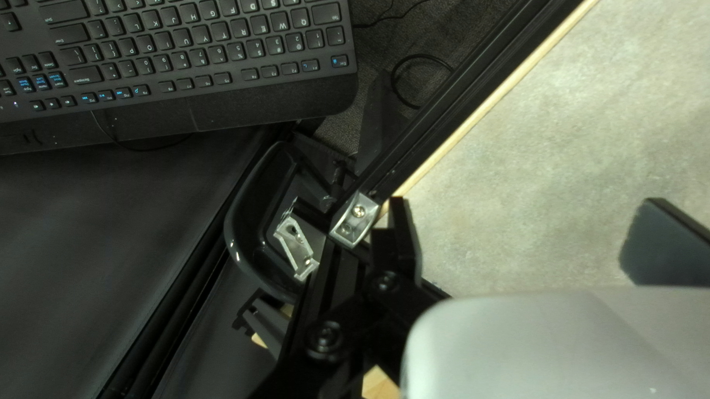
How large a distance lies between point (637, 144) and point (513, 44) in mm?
95

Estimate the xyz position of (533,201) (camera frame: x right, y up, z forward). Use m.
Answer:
(0.114, -0.001, 0.252)

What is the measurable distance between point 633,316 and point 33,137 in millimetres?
591

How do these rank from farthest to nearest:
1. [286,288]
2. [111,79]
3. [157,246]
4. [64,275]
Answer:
[157,246] → [64,275] → [111,79] → [286,288]

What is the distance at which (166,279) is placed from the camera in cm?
60.2

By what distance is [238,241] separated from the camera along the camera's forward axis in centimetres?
26.7

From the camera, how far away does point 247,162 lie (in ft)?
2.998

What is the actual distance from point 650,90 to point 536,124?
5.8 centimetres

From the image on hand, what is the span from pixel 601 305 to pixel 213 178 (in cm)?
81.8

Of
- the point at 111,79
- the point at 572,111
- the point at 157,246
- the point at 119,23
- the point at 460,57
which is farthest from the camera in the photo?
the point at 460,57

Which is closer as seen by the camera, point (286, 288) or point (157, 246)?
point (286, 288)

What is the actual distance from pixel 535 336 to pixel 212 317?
59.4 centimetres

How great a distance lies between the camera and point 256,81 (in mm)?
385

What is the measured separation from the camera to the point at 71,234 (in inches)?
23.05

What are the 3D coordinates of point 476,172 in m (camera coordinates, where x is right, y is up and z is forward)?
(0.075, 0.017, 0.244)

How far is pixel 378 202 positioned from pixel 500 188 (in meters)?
0.078

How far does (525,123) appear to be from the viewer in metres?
0.225

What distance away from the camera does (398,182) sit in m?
0.255

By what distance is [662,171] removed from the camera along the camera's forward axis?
234 millimetres

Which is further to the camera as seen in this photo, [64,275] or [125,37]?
[64,275]

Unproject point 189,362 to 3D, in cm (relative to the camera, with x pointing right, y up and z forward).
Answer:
(-22.2, -21.7, 52.8)

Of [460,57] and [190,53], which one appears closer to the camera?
[190,53]

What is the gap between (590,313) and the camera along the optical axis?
2.99 inches
